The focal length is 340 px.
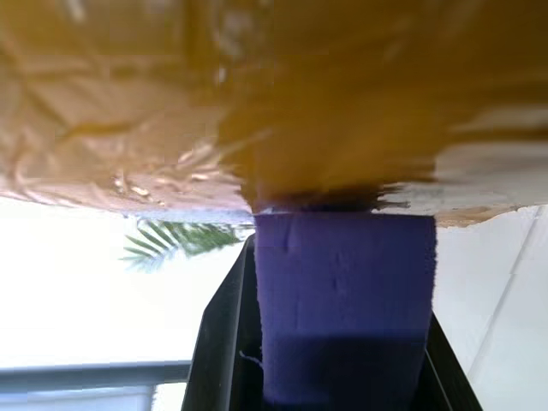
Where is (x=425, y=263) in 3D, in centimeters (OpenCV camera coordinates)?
(2.6, 0.9, 5.7)

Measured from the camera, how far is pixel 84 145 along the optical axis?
53 mm

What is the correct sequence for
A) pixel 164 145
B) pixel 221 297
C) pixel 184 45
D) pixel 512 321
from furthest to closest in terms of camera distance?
pixel 512 321 > pixel 221 297 > pixel 164 145 > pixel 184 45

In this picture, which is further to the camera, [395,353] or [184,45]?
[395,353]

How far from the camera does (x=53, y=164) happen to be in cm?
6.2

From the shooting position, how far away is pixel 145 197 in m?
0.081

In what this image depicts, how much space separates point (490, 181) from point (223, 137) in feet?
0.175

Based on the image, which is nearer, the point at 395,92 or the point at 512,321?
the point at 395,92

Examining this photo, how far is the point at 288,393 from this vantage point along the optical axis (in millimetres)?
57

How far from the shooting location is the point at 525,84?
0.035 metres

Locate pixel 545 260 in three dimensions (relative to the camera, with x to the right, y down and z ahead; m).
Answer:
(0.203, 0.040, 0.249)

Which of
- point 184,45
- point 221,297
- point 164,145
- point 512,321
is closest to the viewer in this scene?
point 184,45

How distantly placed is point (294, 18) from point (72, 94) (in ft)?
0.092

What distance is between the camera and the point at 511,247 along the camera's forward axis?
0.272 m

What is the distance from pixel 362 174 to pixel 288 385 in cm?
3.8

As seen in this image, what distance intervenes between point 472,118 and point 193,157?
0.133ft

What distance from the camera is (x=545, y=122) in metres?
0.042

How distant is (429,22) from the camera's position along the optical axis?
0.027 metres

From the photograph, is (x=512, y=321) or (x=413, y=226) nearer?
(x=413, y=226)

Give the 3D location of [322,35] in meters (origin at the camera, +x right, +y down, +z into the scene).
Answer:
(0.004, -0.015, 0.030)

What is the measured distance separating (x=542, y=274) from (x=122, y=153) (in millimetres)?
303

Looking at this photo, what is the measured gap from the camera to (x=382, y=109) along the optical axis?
0.040m
